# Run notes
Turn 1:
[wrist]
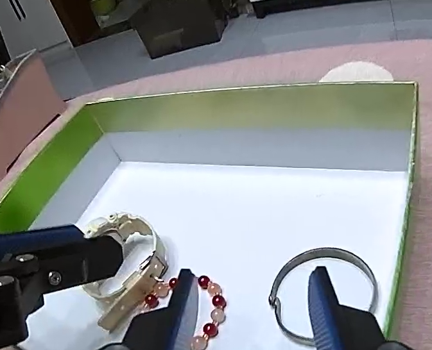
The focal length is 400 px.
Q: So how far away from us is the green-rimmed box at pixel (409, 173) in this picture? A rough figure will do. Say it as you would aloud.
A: Sixteen centimetres
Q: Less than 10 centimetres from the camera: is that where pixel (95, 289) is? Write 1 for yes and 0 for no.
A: 0
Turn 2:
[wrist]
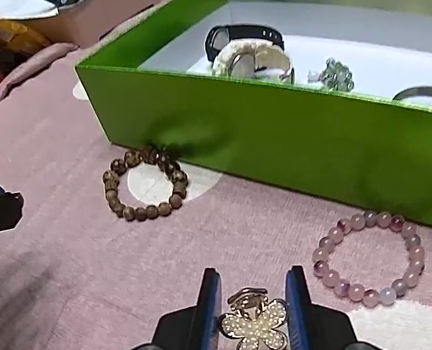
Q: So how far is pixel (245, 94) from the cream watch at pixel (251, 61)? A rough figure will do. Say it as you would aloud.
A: Thirteen centimetres
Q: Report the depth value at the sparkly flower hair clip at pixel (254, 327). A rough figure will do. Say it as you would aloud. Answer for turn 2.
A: Eleven centimetres
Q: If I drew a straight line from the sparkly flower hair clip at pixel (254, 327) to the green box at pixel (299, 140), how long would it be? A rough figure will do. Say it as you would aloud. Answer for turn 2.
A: Eleven centimetres
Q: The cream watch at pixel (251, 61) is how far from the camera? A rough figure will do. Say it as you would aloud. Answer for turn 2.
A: Thirty-one centimetres
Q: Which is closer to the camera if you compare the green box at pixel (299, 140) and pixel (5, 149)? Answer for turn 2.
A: The green box at pixel (299, 140)
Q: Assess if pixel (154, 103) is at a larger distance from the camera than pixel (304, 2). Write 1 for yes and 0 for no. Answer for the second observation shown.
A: 0
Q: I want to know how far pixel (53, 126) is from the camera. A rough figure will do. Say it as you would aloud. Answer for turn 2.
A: Thirty-seven centimetres
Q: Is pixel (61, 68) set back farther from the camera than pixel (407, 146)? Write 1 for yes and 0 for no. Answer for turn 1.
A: 1
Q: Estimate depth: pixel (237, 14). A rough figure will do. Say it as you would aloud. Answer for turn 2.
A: Forty centimetres
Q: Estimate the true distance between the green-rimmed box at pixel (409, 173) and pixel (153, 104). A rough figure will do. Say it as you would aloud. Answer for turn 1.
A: Twenty-one centimetres
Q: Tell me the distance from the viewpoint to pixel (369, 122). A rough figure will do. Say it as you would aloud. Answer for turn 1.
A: Twenty-three centimetres
